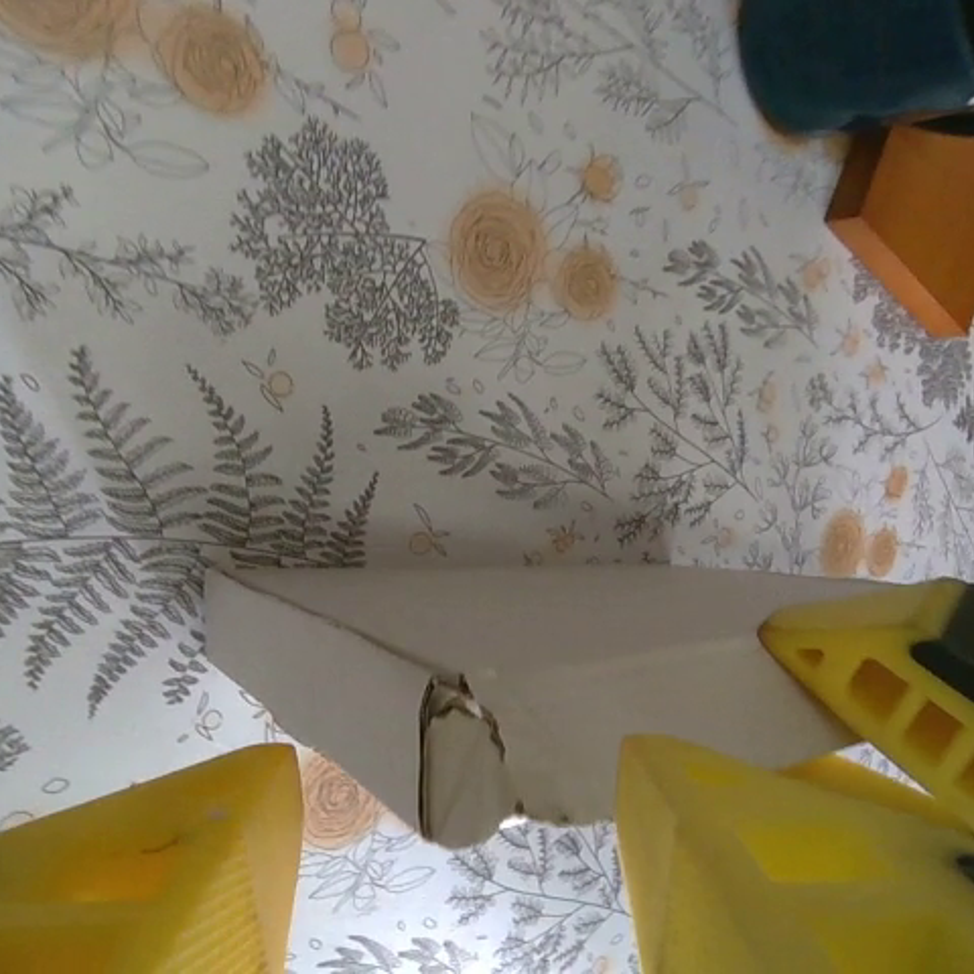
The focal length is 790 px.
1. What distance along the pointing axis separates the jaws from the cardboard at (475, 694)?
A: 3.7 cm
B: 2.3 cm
B
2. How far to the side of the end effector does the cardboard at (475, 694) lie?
right 0.3 cm
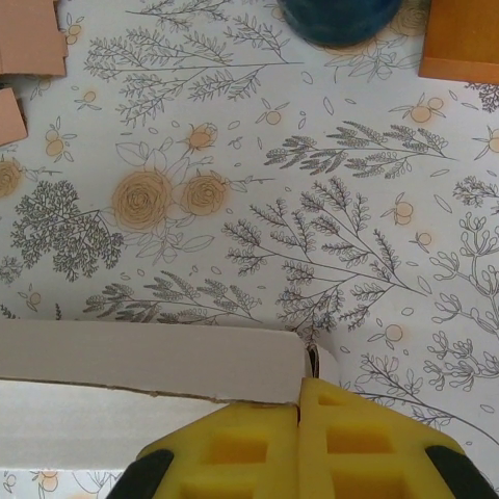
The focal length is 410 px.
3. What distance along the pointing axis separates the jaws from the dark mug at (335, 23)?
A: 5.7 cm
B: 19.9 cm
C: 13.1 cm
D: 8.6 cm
B
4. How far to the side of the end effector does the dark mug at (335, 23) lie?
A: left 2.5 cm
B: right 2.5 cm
B
